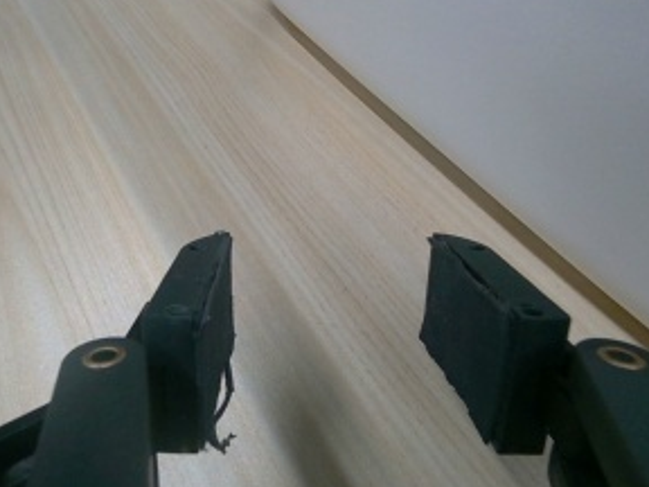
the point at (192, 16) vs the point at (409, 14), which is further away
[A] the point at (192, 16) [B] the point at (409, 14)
A
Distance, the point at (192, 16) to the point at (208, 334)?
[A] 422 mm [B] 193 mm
B
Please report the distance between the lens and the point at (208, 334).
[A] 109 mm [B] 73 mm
B
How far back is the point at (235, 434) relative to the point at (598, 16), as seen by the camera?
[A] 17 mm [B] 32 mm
B
